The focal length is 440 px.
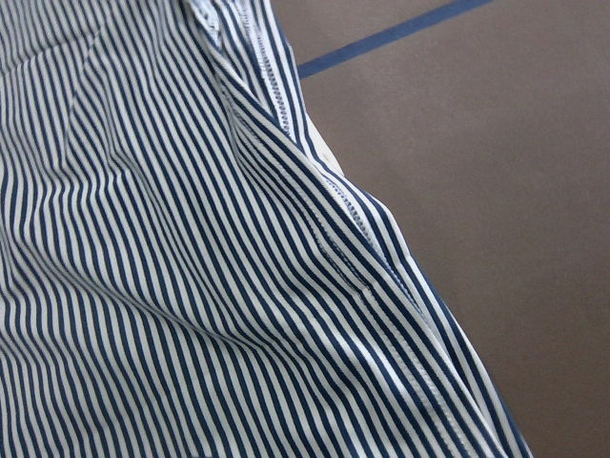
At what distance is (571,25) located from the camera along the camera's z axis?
0.240 meters

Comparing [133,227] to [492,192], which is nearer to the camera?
[492,192]

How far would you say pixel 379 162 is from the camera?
242mm

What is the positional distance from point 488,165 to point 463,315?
0.258 feet

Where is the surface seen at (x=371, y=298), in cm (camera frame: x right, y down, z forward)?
(3.1, 3.4, 21.1)

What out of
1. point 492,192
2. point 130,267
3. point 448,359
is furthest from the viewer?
point 130,267

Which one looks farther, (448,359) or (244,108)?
(244,108)

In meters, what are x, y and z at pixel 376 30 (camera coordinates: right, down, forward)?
(0.043, -0.119, 0.266)

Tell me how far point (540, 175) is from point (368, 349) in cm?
12.3

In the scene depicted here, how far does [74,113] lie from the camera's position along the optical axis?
281mm

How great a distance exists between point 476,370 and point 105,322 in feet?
0.630

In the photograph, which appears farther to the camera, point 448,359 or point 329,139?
point 329,139

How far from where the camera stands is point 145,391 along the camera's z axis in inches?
8.95

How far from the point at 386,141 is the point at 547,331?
0.405ft

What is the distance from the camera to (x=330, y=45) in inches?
10.62

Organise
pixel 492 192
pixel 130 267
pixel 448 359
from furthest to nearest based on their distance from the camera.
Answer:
pixel 130 267 > pixel 492 192 > pixel 448 359

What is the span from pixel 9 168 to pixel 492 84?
300 mm

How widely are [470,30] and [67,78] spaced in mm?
255

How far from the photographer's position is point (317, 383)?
211 mm

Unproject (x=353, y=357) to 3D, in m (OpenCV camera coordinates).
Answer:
(0.022, 0.060, 0.204)

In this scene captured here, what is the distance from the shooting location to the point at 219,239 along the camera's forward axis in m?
0.231

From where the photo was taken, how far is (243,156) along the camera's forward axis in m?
0.238

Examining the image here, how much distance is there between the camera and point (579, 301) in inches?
7.98
